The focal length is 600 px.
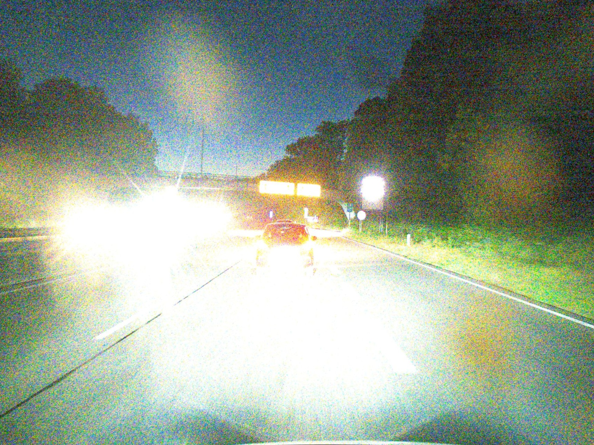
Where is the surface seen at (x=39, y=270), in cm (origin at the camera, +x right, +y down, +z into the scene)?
(-741, 133, 1767)

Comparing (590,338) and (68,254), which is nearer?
(590,338)

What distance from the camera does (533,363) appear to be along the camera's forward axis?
6683 millimetres

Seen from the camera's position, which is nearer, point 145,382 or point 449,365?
point 145,382

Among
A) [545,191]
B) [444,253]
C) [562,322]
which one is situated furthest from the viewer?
[444,253]

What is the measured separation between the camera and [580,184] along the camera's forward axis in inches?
708

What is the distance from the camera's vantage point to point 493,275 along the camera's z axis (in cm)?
1675

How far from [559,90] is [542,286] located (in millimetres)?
7001

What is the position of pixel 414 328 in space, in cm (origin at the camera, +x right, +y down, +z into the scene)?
(176, 152, 890)

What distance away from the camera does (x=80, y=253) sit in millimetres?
24187

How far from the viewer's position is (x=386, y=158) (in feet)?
129

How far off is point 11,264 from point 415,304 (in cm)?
1266

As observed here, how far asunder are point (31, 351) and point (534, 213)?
58.6ft

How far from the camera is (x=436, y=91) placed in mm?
33826

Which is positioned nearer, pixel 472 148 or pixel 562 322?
pixel 562 322

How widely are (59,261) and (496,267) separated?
14303 mm

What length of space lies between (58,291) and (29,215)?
45.0 meters

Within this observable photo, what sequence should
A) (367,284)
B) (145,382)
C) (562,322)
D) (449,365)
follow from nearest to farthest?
(145,382) → (449,365) → (562,322) → (367,284)

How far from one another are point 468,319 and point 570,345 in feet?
7.40

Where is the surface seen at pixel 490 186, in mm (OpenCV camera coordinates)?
(8278, -1478, 25348)

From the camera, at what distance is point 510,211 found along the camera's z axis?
22.9 metres

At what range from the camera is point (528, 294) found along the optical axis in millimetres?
13410

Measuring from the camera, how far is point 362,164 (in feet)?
196
